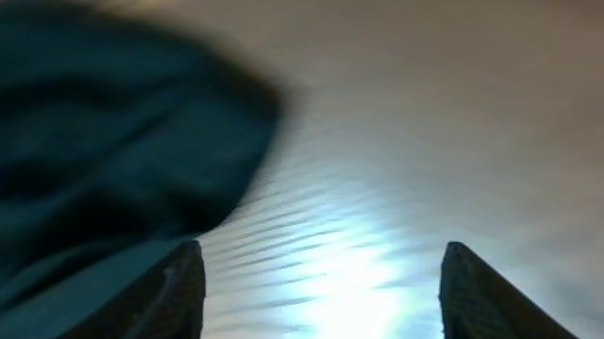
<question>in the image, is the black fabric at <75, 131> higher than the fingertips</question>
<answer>Yes.</answer>
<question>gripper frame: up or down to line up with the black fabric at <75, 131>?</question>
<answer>Down.</answer>
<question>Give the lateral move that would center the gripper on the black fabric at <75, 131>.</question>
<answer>Left 13.4 centimetres.</answer>
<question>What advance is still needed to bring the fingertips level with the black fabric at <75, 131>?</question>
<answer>14.6 centimetres.</answer>
